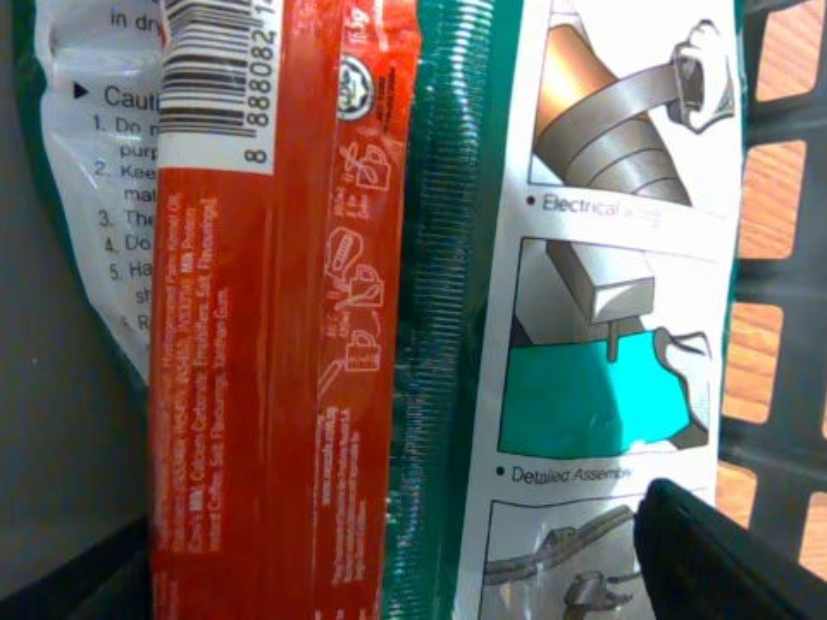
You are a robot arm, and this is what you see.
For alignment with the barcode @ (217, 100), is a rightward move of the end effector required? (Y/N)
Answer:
N
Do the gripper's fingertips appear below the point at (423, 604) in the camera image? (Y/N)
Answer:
N
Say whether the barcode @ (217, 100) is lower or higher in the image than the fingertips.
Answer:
higher
